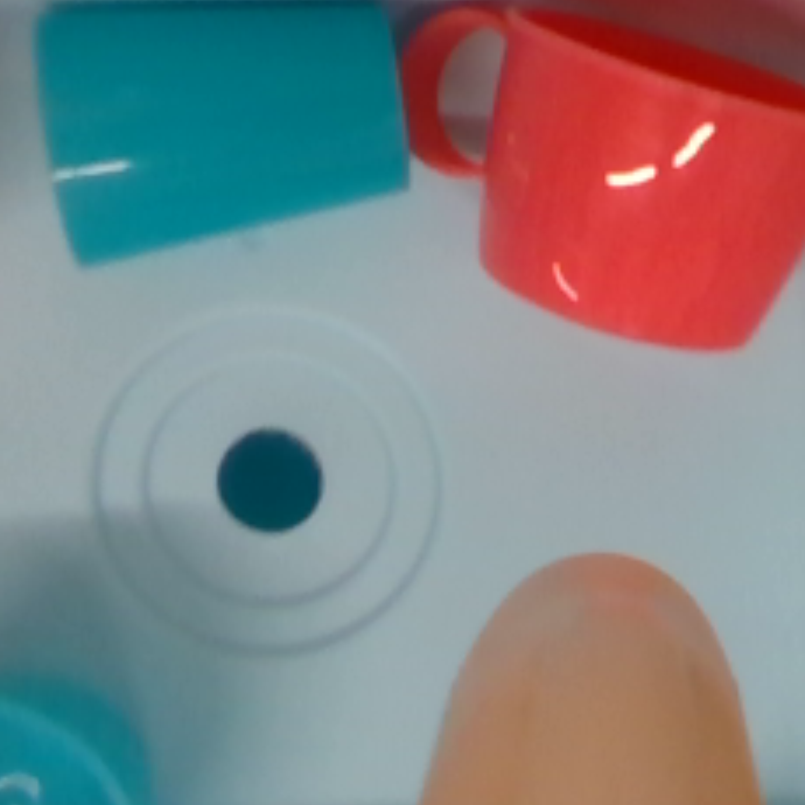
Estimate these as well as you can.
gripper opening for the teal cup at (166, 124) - 35 mm
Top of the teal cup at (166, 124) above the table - 72 mm
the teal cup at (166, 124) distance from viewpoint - 322 mm
